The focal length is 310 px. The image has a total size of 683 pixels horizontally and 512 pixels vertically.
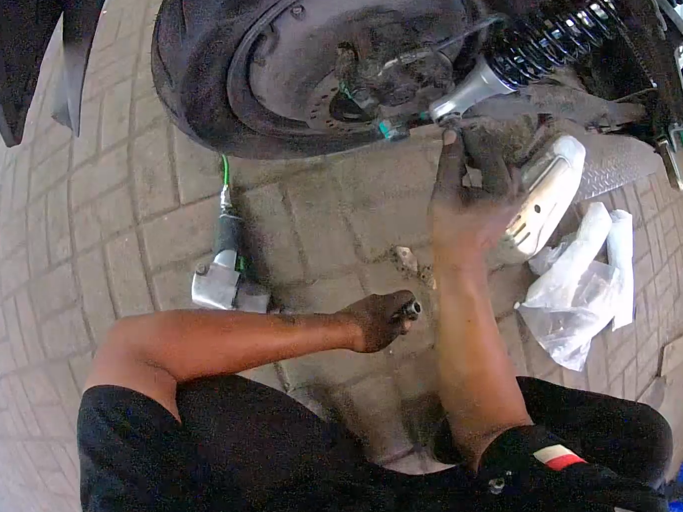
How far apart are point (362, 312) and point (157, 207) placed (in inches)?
18.81

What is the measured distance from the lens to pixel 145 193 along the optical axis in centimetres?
55.2

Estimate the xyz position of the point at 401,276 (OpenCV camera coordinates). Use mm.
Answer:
(118, 40, 597)

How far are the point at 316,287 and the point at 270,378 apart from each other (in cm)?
19.8

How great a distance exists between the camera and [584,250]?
568 mm

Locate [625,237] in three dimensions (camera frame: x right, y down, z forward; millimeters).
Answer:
(834, -57, 614)

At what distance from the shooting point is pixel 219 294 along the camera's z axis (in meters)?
0.488

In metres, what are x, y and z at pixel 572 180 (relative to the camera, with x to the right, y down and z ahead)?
(0.598, -0.201, 0.617)

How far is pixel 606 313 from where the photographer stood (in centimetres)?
51.8

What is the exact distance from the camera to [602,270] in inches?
20.21

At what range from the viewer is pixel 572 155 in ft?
2.056

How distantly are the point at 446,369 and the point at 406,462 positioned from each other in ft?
1.396

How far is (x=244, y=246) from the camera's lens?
55.5 centimetres

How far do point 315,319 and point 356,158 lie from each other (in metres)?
0.391

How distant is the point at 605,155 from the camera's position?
0.704 meters

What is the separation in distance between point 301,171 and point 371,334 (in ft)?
1.224

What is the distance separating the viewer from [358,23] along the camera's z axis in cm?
19.7
